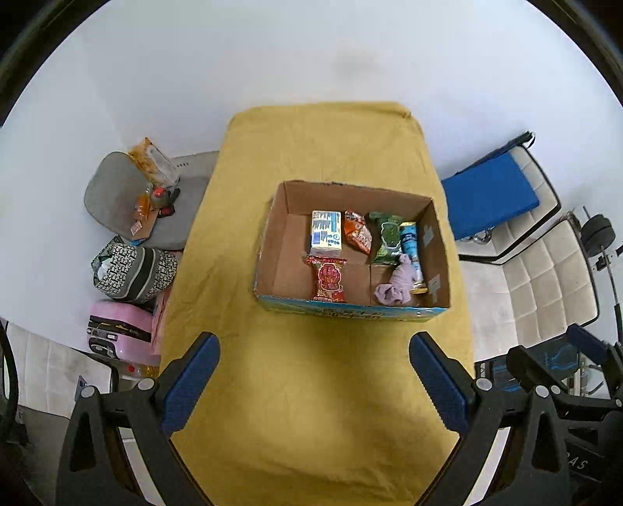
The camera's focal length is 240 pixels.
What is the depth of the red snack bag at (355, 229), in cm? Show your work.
Real size ≈ 10.4 cm
Edge pixels: (346, 209), (366, 254)
Apparent size = √((366 − 346)² + (254 − 209)²) = 49 px
Distance from the camera = focal length × real size / apparent size = 240 × 10.4 / 49 = 50.9 cm
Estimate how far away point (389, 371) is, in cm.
39.8
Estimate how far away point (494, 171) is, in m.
0.742
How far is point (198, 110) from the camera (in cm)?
72.7
